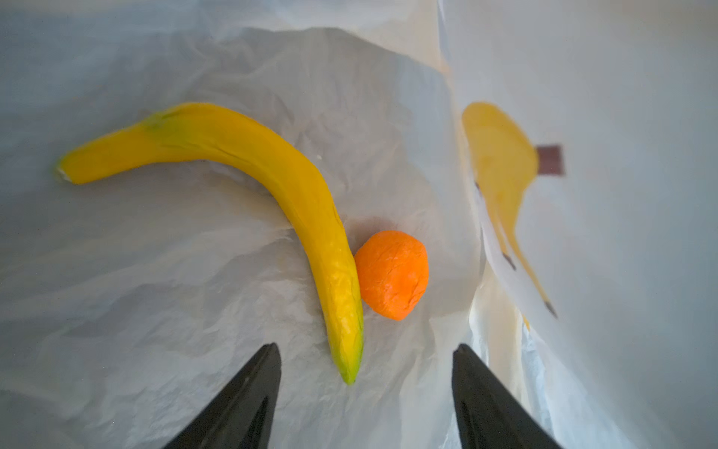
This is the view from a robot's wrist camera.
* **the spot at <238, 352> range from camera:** 0.145 m
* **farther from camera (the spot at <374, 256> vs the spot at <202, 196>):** the spot at <374, 256>
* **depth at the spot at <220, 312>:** 0.141 m
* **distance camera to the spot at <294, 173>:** 0.143 m
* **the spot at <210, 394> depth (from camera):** 0.137 m
